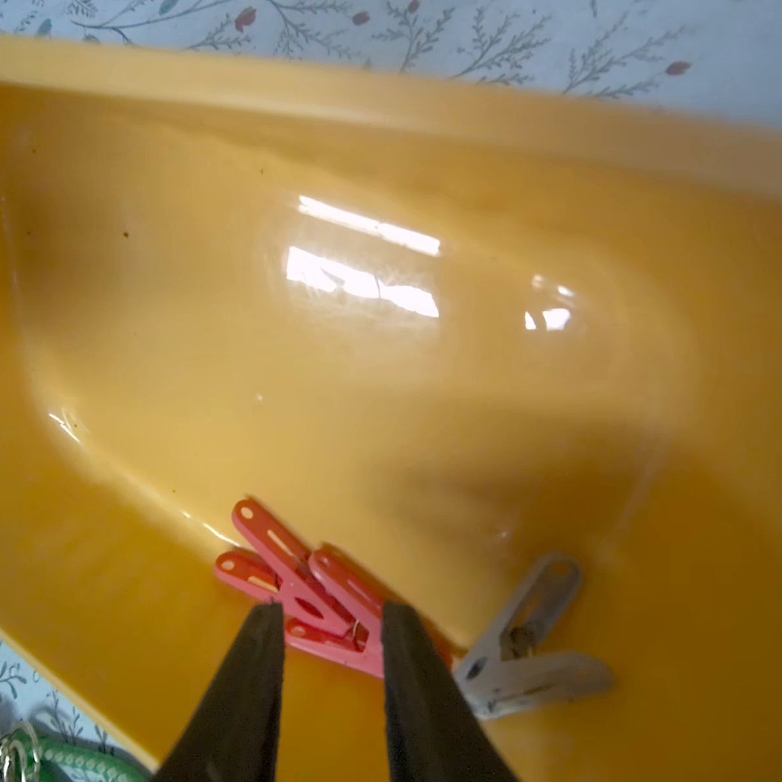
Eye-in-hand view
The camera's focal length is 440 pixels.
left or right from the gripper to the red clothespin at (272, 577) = left
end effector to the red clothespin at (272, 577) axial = 2.1 inches
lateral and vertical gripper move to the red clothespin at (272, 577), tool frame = left by 0.9 inches, down by 1.8 inches
